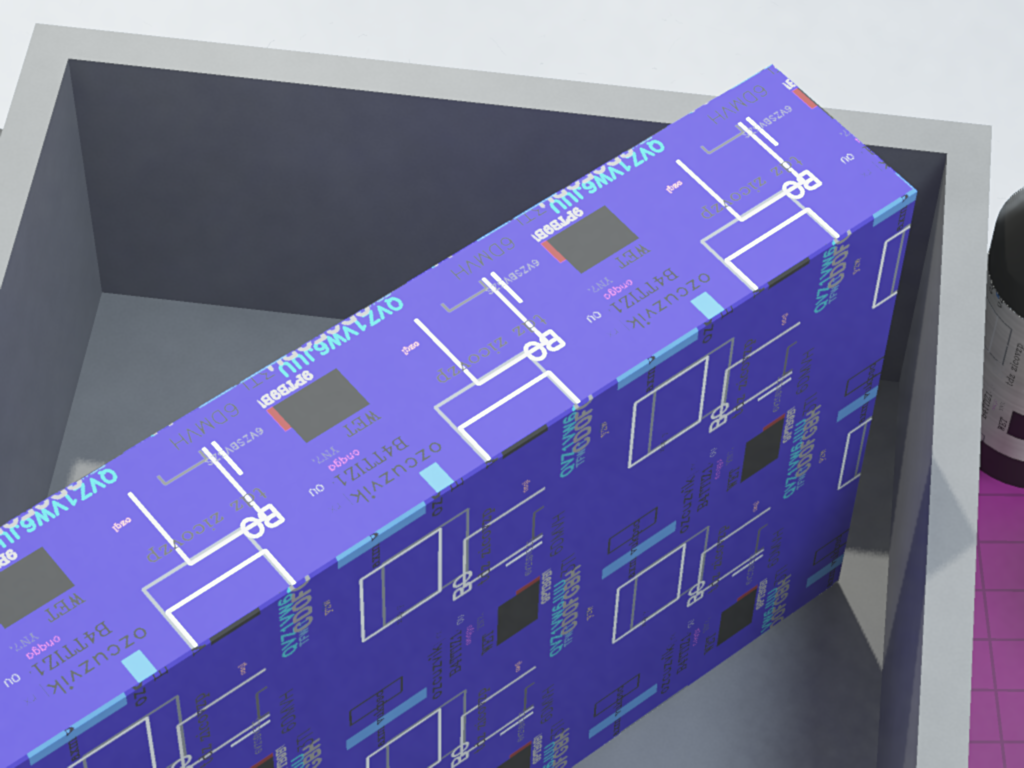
Camera-to-surface at (776, 651) range?
A. 193.4cm B. 93.4cm
B
Are the camera and the surface at (339, 688) more than 33cm apart?
A. Yes B. No
A
closer one? the surface at (683, 50) / the surface at (283, 148)
A. the surface at (683, 50) B. the surface at (283, 148)
B
